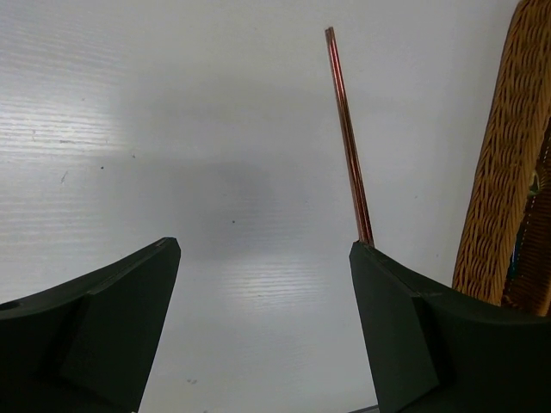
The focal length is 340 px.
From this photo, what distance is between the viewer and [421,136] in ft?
1.175

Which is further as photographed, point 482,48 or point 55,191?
point 482,48

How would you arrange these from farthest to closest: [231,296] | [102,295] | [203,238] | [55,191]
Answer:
[231,296]
[203,238]
[55,191]
[102,295]

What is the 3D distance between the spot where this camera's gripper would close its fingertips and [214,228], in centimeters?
15.0

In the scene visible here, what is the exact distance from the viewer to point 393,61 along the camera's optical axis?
32.5 cm

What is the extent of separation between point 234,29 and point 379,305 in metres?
0.240

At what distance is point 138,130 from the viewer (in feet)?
0.830

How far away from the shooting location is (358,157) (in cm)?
33.3

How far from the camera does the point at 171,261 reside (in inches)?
5.66

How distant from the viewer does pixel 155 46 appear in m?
0.245

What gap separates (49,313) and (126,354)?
40 millimetres

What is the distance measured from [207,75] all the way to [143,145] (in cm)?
7.4

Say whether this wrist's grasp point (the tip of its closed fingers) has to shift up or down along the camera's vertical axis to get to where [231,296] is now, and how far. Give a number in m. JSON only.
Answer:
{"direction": "down", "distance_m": 0.063}

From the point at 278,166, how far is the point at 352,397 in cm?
29.6

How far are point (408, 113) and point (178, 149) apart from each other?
0.233m

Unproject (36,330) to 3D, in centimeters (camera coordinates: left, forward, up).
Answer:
(4.5, 6.3, -2.3)

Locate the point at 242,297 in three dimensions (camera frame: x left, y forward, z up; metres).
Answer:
(0.031, 0.317, -0.082)

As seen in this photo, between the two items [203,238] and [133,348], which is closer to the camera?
[133,348]

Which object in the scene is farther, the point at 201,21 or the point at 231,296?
the point at 231,296

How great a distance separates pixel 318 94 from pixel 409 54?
0.360ft

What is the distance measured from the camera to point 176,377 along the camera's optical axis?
30.9 cm

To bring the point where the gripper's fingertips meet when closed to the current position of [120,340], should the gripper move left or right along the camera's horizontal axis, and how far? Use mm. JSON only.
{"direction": "left", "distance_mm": 39}

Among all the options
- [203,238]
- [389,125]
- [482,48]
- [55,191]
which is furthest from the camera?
[482,48]

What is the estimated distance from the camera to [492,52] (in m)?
0.372

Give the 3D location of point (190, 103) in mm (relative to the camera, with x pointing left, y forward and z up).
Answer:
(66, 263, 83)

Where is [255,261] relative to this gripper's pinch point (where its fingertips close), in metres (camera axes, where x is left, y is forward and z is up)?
(0.013, 0.164, -0.032)

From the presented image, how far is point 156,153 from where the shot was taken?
0.261 metres
